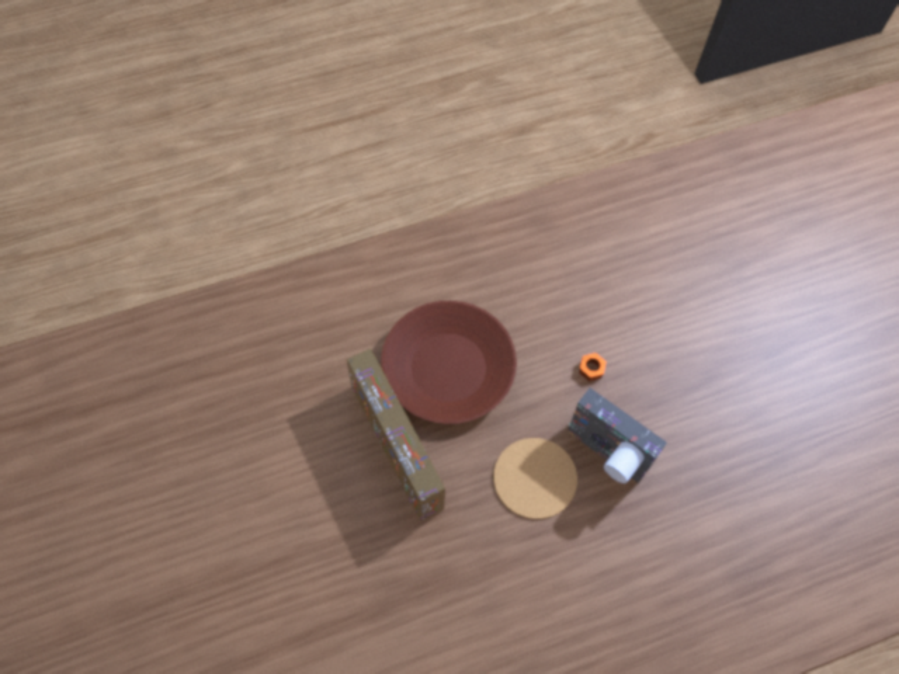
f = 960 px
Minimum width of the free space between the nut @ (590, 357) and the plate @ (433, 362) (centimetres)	7.0
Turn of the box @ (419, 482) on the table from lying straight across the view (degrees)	62
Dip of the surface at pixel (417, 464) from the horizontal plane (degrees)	0
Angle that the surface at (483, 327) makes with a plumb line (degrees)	55
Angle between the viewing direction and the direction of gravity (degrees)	26
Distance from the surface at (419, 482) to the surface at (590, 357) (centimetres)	25.0
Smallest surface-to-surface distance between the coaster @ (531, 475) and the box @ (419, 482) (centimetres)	5.7
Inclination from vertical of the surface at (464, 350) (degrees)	90
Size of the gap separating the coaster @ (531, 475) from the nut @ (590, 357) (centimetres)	8.3
